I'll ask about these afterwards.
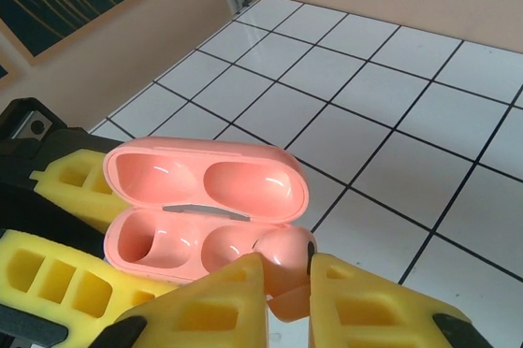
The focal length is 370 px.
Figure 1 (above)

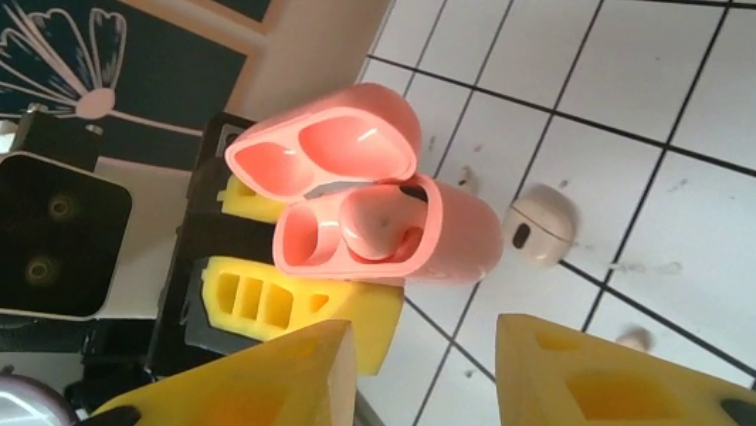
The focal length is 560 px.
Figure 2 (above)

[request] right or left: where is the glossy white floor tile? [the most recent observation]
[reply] Right.
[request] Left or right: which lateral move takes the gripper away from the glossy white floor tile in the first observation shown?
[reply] Left.
